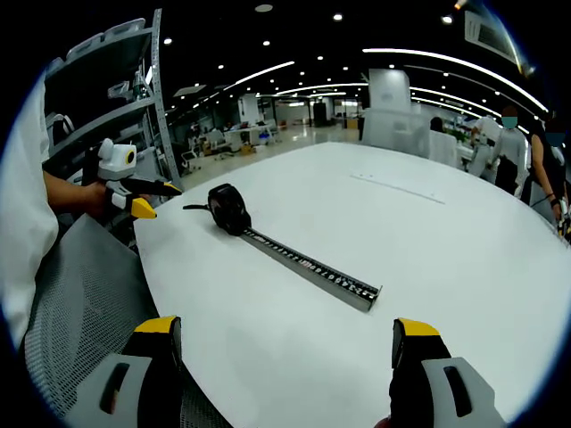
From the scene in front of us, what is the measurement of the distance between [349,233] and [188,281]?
0.258 metres

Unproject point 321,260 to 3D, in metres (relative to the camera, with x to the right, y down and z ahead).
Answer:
(0.045, 0.047, 0.251)

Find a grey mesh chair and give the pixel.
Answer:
[98, 302]

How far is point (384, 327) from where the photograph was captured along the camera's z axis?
0.159m

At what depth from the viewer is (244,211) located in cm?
33.6

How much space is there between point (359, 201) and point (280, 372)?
1.114ft

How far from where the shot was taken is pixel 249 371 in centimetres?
13.8

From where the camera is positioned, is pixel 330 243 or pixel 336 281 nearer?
pixel 336 281

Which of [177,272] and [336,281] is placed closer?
[336,281]

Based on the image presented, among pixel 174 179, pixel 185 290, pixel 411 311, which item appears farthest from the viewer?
pixel 174 179

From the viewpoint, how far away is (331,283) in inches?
8.46

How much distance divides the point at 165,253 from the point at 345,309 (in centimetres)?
32.8

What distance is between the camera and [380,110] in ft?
3.067

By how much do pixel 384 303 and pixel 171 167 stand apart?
48.28 inches

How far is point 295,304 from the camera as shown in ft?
0.659

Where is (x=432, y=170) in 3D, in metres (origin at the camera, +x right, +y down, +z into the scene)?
(0.506, -0.194, 0.504)

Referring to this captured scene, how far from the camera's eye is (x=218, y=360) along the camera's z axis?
5.78 inches

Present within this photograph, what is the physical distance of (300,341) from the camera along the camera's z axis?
162mm
